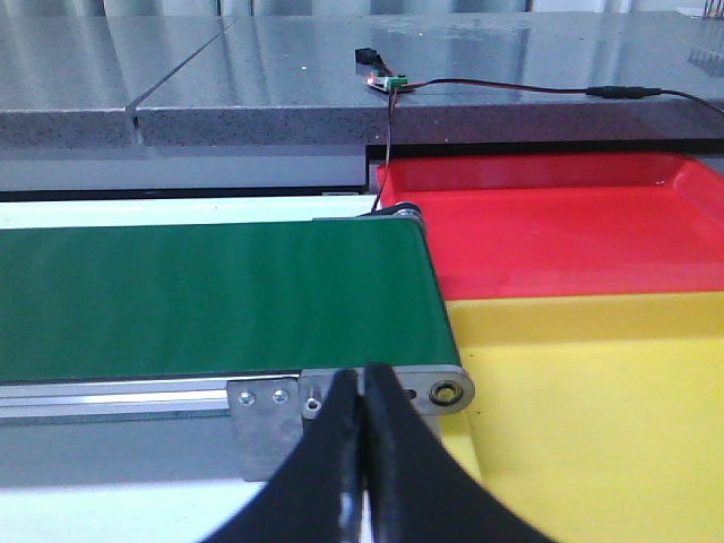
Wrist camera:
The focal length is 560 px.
Of the two, the point at (189, 424) and the point at (31, 412), which is closest to the camera?
The point at (31, 412) is closer to the camera.
Determine the distance from the point at (287, 183) to the point at (472, 360).
About 31.1 centimetres, straight-line.
Give me the depth of the point at (191, 481).
Maybe 29.0 centimetres.
Report the point-to-point distance between the point at (398, 446) and the point at (670, 336).
Best guess: 35.9 centimetres.
What's the camera depth reading for the point at (670, 336)?
37.6 centimetres or so.
quick check: the point at (472, 360) or the point at (287, 183) closer to cam?
the point at (472, 360)
Please verify whether the lens is less than 3.5 centimetres from the point at (398, 446). (Y/N)
N
Tell me how far it is between the point at (189, 424) and the point at (31, 412).
It comes to 8.6 centimetres.
